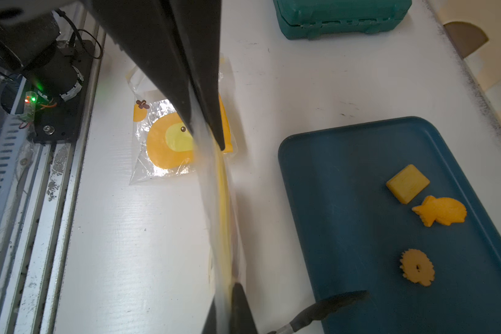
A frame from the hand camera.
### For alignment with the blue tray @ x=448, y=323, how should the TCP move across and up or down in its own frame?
26.9 cm right, 17.0 cm down.

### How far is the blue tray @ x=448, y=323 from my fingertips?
~33.1 cm.

